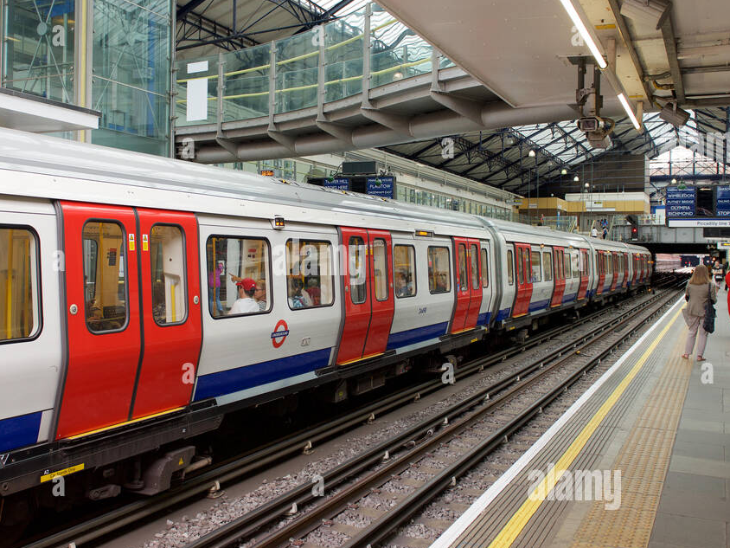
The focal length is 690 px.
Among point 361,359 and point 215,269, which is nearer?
point 215,269

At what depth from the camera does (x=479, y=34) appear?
7699mm

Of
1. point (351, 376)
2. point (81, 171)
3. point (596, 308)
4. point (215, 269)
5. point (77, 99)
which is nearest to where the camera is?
point (81, 171)

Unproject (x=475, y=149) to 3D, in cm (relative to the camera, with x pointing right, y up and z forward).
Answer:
(619, 702, 4004)

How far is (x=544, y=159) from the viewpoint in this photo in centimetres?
4763

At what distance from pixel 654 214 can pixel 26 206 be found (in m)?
56.7

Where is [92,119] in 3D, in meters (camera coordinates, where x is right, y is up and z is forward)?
(-4.29, 2.43, 10.74)

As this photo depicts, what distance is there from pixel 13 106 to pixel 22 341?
20.5ft

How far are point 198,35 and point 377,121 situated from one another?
53.7ft

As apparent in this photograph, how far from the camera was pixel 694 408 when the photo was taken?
31.6ft

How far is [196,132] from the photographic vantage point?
2086 cm

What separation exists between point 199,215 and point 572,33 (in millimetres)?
4377

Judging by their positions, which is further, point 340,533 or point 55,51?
point 55,51

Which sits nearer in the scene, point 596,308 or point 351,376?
point 351,376

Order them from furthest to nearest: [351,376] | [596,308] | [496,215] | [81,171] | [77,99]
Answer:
[496,215] → [596,308] → [77,99] → [351,376] → [81,171]

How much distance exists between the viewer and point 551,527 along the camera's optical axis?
5511 mm

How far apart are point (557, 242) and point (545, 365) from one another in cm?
696

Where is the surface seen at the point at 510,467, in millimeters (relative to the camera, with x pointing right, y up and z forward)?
(1508, -2020, 7241)

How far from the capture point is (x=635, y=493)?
620 cm

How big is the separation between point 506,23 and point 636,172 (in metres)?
56.4

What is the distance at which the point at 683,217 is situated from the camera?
31.7 metres

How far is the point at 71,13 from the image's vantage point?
1466 cm

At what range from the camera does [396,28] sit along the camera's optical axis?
15976mm
